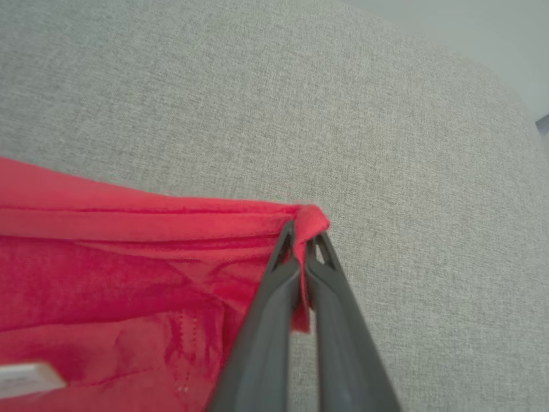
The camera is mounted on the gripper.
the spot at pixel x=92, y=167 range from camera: 0.138 m.
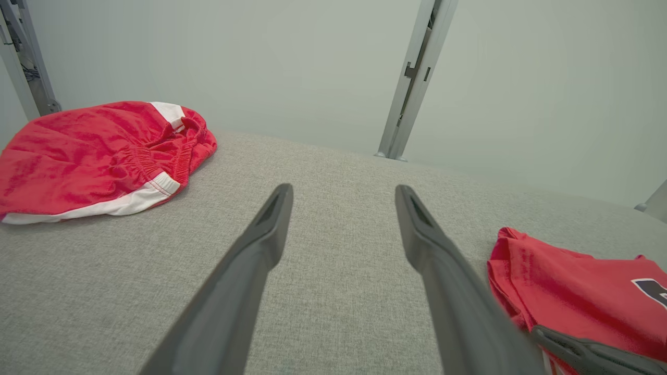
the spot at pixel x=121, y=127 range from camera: 0.328 m.
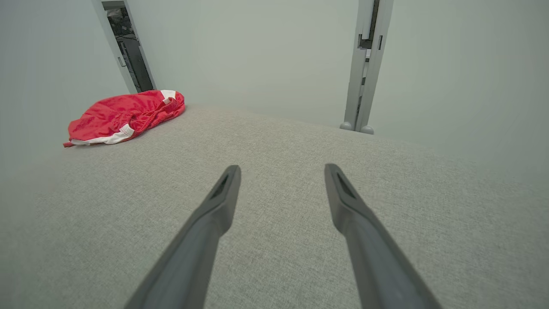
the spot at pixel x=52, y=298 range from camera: 0.194 m.
